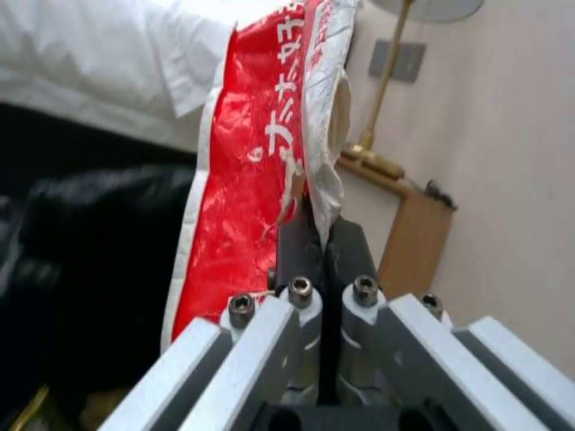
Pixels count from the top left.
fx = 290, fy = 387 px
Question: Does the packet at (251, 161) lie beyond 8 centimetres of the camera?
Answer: Yep

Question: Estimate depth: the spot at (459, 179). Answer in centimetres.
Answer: 81.6 centimetres or so.

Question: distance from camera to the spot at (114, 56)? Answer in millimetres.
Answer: I'd estimate 550 millimetres.

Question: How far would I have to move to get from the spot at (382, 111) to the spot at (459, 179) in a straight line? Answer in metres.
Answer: My estimate is 0.307 metres.

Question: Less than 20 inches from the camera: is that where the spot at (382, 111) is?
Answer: Nope

